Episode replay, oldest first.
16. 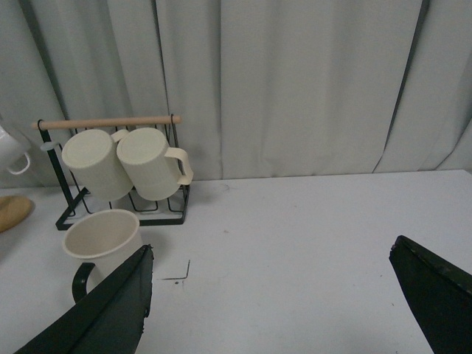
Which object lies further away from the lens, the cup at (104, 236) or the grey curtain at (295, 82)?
grey curtain
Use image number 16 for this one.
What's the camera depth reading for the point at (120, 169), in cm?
45.1
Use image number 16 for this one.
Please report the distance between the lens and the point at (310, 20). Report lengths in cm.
46.5
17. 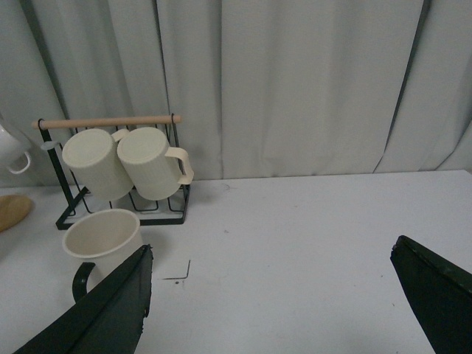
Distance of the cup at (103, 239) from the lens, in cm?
42.7
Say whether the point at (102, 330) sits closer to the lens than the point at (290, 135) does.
yes
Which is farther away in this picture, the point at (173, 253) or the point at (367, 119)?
point at (367, 119)
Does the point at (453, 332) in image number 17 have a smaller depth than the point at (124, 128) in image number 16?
yes
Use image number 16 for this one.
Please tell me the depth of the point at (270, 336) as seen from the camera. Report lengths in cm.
34.2
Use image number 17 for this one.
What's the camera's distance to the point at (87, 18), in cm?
45.1
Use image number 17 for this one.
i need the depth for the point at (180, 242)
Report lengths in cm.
48.2
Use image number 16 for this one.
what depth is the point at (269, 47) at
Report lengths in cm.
47.9
